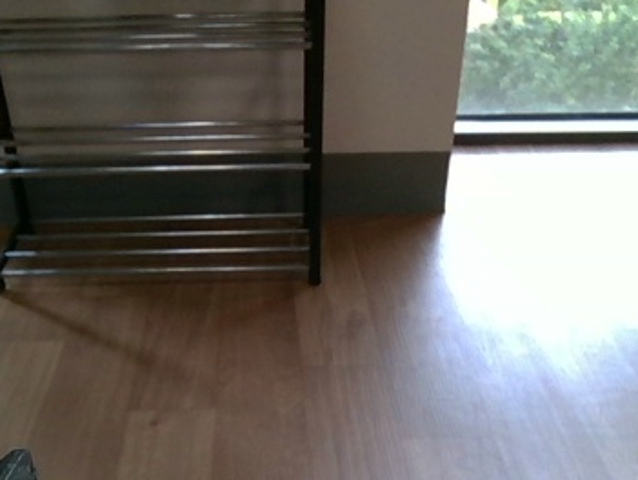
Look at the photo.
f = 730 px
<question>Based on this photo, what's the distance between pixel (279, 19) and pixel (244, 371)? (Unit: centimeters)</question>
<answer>56.4 centimeters</answer>
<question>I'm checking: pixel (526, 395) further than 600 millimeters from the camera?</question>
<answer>yes</answer>
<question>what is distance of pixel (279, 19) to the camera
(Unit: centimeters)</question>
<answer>115.9 centimeters</answer>
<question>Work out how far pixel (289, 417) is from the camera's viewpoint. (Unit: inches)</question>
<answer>33.3 inches</answer>
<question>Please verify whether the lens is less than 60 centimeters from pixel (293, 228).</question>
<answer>no</answer>
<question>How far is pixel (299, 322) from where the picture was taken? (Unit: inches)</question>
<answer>40.4 inches</answer>
